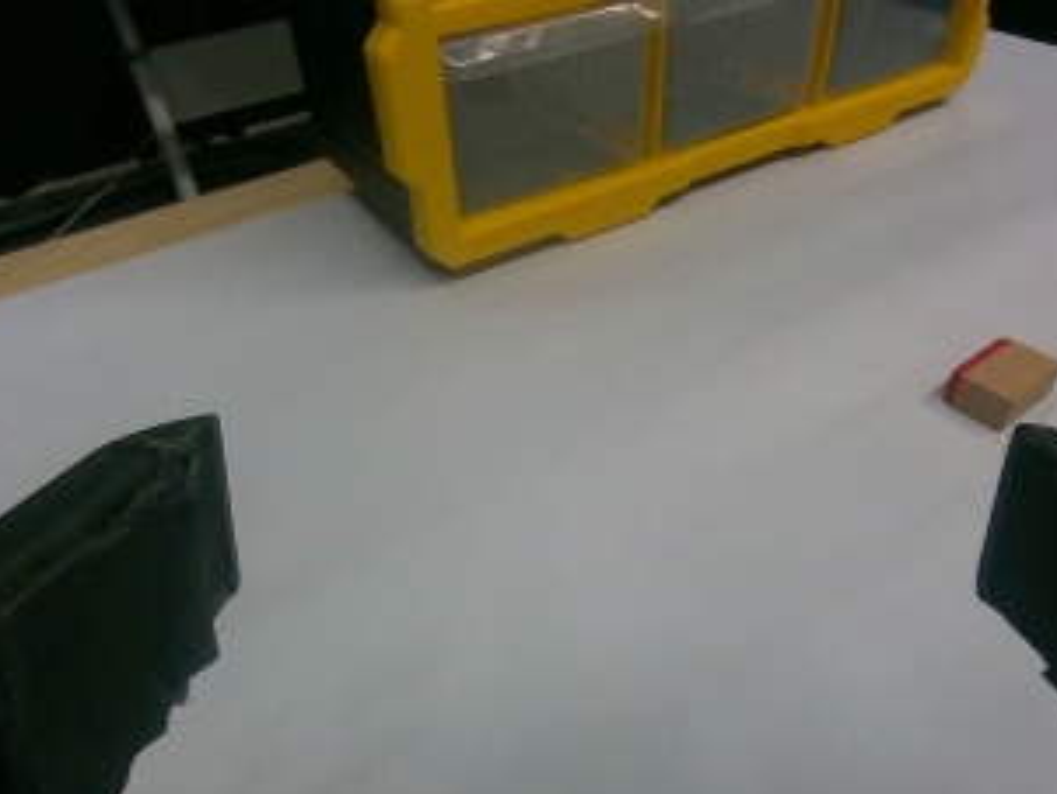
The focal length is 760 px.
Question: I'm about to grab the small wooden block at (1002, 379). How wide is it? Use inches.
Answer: That'd be about 1.1 in.

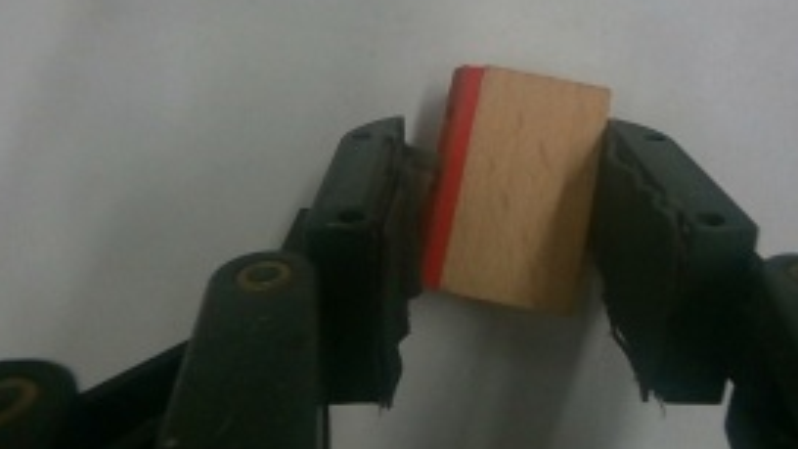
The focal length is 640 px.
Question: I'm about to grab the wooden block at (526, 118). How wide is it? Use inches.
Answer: That'd be about 0.9 in.

